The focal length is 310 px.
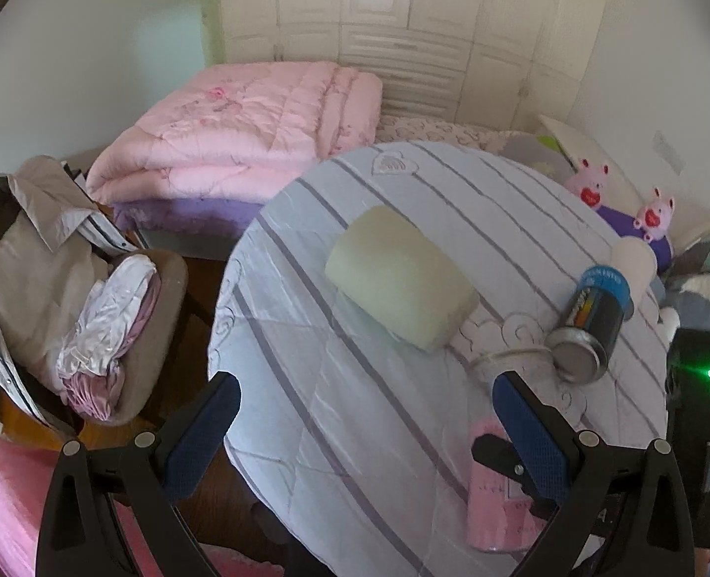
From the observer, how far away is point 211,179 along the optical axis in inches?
29.86

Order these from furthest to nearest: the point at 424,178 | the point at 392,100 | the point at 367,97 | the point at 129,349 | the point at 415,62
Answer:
1. the point at 392,100
2. the point at 415,62
3. the point at 367,97
4. the point at 129,349
5. the point at 424,178

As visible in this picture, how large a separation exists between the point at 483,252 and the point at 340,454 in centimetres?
23.6

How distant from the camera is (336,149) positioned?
0.82 metres

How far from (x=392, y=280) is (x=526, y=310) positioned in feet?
0.50

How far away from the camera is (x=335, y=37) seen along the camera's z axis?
135.6cm

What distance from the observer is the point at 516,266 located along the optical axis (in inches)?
11.39

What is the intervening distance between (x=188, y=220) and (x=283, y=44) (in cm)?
137.2

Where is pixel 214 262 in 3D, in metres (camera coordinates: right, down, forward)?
(-0.580, -0.104, 1.164)

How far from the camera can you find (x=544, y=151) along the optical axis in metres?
1.00

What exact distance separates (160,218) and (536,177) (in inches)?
42.35

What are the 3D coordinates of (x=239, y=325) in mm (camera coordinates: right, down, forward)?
(-95, 31, 237)

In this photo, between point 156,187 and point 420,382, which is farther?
point 156,187

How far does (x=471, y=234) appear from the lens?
1.022 ft

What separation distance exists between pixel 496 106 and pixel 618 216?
4.493 feet

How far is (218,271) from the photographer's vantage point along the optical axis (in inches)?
45.01

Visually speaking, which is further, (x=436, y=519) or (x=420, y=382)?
(x=420, y=382)

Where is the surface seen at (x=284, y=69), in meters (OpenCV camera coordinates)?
(-0.320, -0.966, 1.073)

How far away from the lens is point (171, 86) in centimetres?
200.4

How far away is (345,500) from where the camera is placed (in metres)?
0.17

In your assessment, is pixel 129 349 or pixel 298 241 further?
pixel 129 349

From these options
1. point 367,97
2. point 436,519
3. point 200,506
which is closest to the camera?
point 436,519

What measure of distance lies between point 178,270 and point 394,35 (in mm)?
1700
